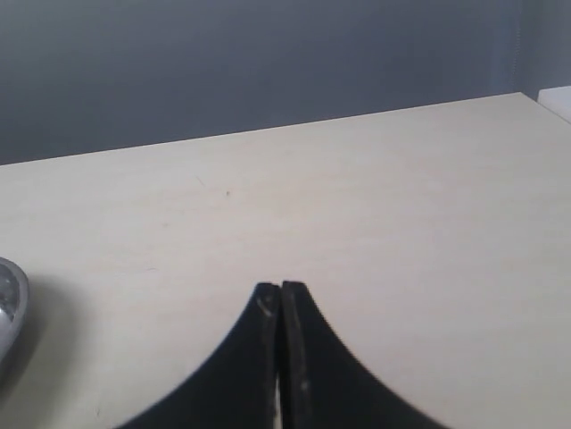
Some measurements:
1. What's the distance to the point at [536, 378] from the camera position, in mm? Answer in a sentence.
The camera sees the point at [536, 378] at a depth of 269 millimetres.
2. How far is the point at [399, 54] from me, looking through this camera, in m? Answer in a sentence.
From where the picture was taken, the point at [399, 54] is about 0.811 metres away.
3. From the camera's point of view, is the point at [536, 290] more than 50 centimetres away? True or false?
false
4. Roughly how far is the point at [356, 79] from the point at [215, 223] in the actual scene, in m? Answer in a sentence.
The vector from the point at [356, 79] to the point at [215, 223] has a length of 0.510 metres.
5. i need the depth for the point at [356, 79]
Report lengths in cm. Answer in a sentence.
The distance from the camera to the point at [356, 79] is 84.0 centimetres.
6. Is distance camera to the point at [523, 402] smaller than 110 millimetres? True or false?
false
